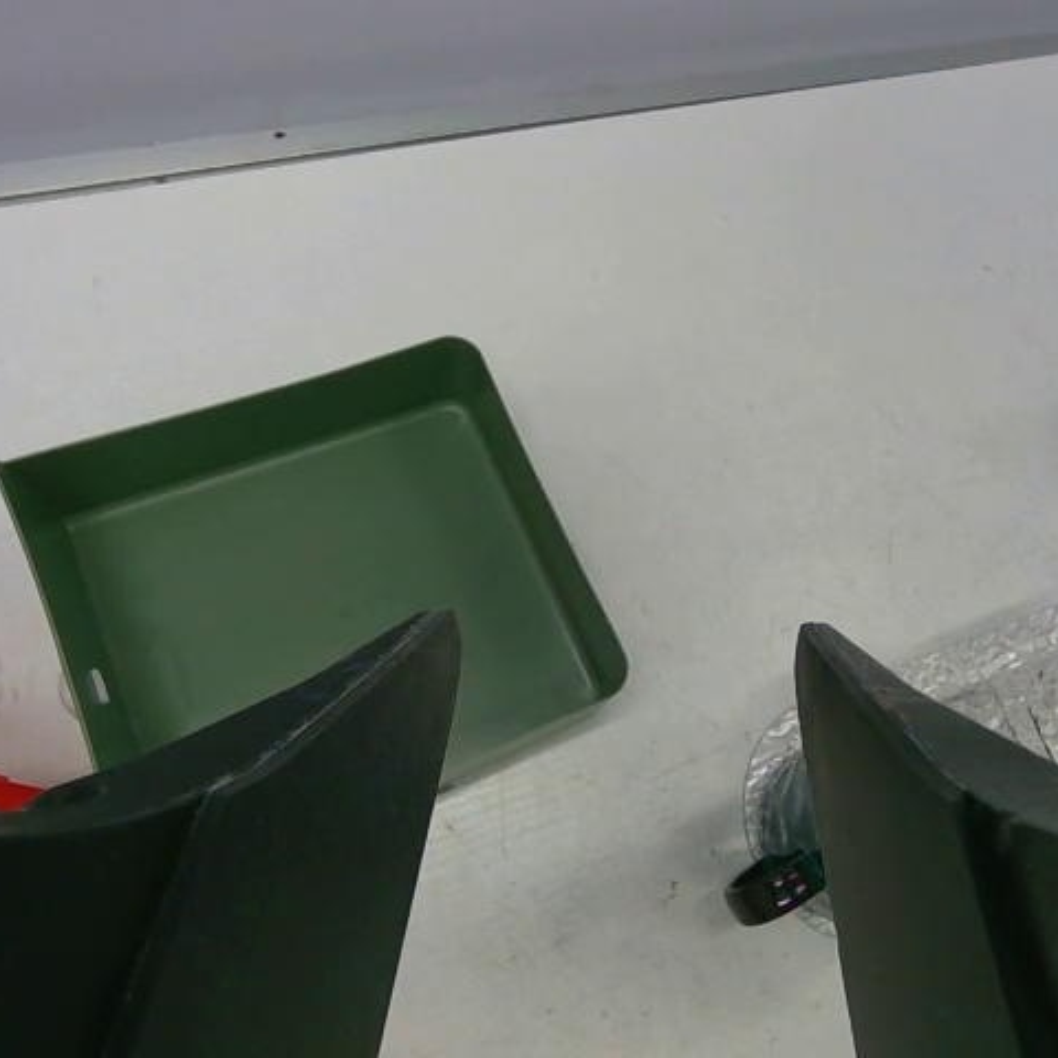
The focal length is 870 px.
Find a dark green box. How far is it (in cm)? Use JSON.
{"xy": [219, 549], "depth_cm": 39.8}
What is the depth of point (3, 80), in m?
0.427
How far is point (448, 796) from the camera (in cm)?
38.3
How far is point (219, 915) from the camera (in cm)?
7.1
